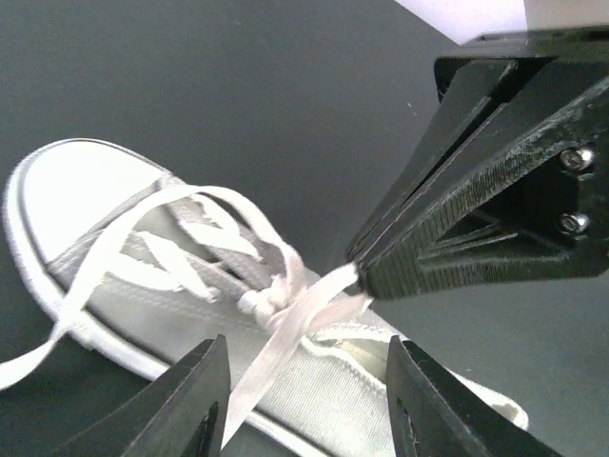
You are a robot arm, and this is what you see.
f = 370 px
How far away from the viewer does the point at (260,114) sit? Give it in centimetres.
31.2 cm
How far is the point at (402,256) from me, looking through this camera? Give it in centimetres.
10.4 cm
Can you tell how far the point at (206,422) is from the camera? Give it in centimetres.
8.2 cm
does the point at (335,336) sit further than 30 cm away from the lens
No
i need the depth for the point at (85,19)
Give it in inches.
12.1 in
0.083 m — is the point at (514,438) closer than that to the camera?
Yes
